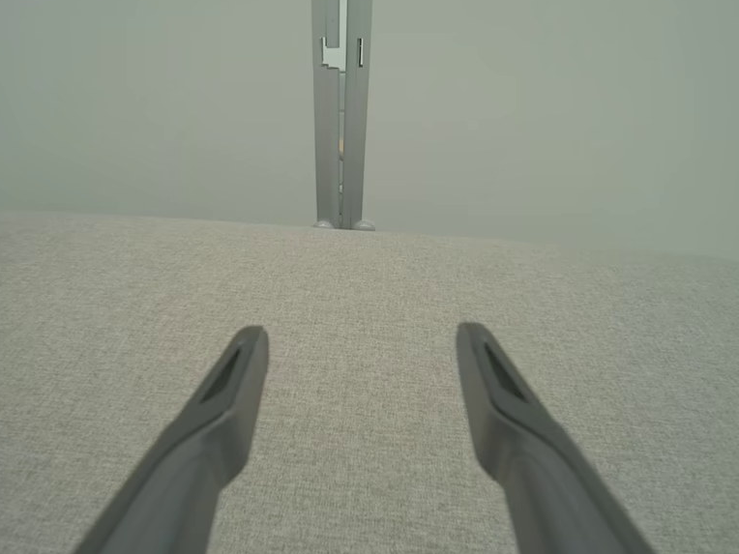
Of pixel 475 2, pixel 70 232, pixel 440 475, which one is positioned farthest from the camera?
pixel 475 2

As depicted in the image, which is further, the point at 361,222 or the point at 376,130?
the point at 361,222

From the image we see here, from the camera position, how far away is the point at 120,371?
0.257 meters

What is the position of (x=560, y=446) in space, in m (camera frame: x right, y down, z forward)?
(0.030, 0.027, 0.075)

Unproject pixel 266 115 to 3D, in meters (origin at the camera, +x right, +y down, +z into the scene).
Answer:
(-0.149, -0.233, 0.696)

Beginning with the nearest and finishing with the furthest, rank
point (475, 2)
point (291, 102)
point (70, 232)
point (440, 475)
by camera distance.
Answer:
point (440, 475) → point (70, 232) → point (475, 2) → point (291, 102)

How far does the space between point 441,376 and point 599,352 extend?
0.107 m

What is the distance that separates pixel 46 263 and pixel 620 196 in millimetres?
747

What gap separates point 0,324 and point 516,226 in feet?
2.230

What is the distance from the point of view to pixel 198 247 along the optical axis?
0.400 metres

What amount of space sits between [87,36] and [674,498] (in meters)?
0.806

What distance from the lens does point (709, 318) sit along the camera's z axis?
35.2 cm

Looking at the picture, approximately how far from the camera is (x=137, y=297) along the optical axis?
320 mm

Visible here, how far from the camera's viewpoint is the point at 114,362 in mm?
263

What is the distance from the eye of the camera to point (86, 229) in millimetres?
426

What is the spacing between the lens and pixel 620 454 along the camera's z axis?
0.234 metres

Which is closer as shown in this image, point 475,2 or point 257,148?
point 475,2

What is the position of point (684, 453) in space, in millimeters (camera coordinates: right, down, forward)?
(156, 88, 238)

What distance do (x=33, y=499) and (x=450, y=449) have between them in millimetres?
188

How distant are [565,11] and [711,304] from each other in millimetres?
443

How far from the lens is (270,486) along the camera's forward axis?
20.4cm

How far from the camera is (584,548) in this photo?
6.0cm

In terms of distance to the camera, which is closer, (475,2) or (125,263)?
(125,263)
